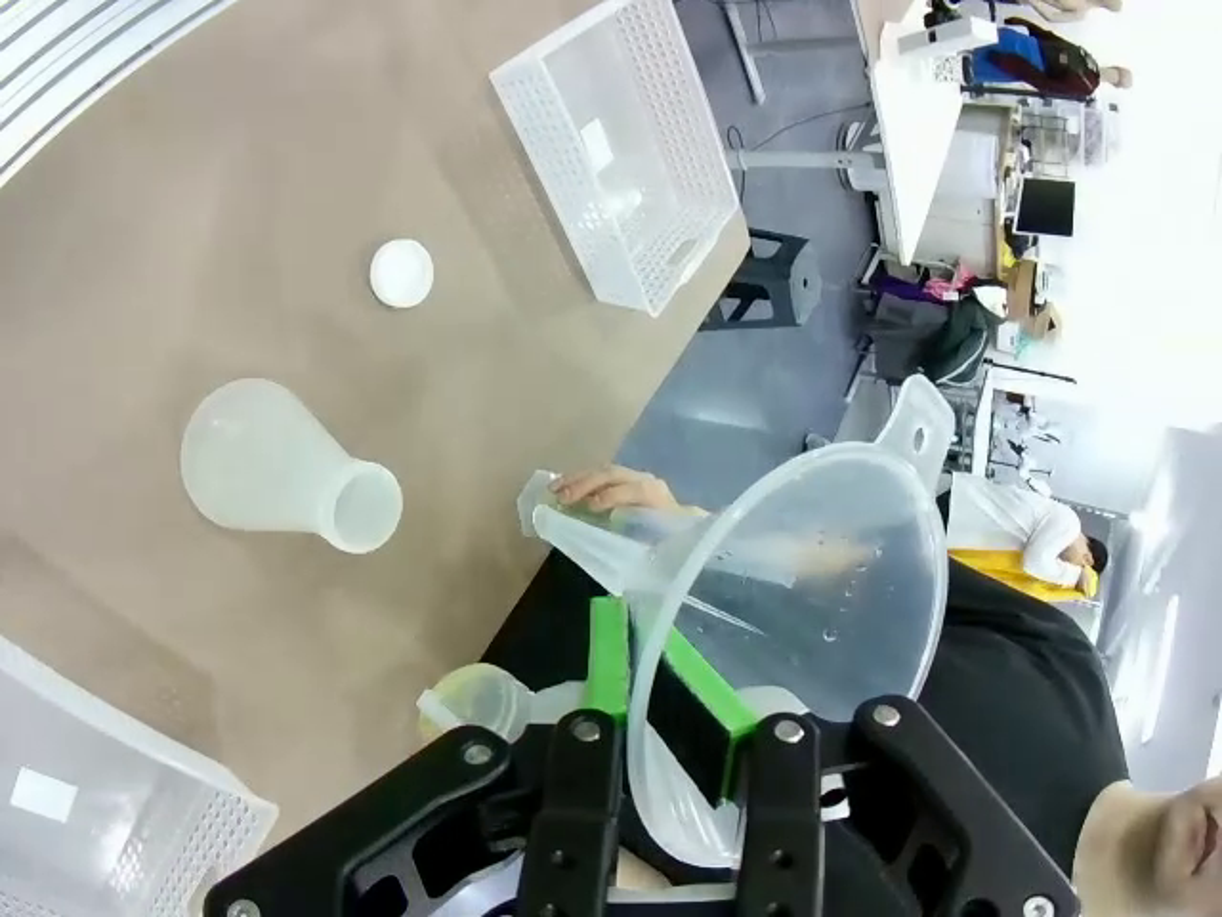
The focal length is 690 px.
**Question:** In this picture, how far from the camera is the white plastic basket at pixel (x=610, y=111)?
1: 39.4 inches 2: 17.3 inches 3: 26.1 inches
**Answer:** 3: 26.1 inches

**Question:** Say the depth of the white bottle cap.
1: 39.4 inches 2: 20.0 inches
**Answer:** 2: 20.0 inches

